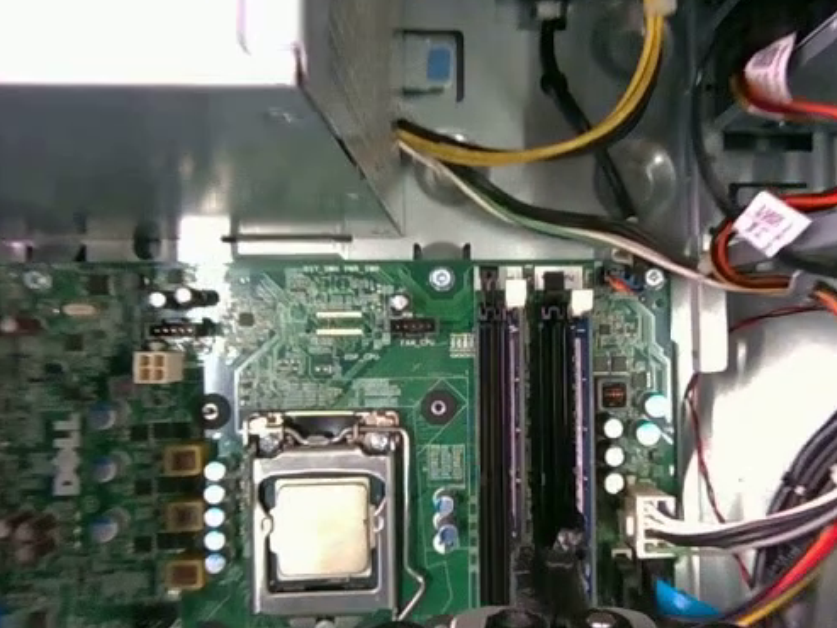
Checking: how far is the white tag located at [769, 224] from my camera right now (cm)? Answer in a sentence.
The range from the camera to the white tag located at [769, 224] is 16.1 centimetres.

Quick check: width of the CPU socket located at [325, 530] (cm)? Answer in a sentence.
The real-world width of the CPU socket located at [325, 530] is close to 4.6 centimetres.

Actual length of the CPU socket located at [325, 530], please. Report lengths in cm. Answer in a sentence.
The estimated length of the CPU socket located at [325, 530] is 6.6 centimetres.

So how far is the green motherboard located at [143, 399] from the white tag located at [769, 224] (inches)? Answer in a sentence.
Going straight from the green motherboard located at [143, 399] to the white tag located at [769, 224] covers 7.9 inches.

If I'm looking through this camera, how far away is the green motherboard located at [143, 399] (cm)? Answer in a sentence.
Measured from the camera, the green motherboard located at [143, 399] is 22.2 centimetres away.

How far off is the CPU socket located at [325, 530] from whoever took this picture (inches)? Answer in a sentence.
The CPU socket located at [325, 530] sits 8.6 inches from the camera.

